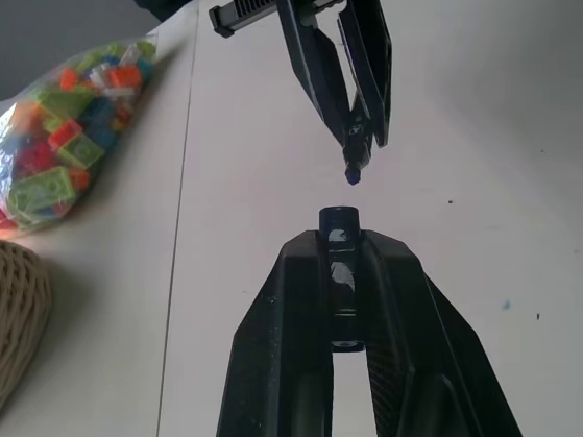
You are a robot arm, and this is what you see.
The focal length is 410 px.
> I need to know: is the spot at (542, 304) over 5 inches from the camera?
Yep.
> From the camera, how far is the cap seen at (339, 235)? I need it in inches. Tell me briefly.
Roughly 3.8 inches from the viewpoint.
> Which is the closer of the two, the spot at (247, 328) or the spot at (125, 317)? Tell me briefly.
The spot at (247, 328) is closest.
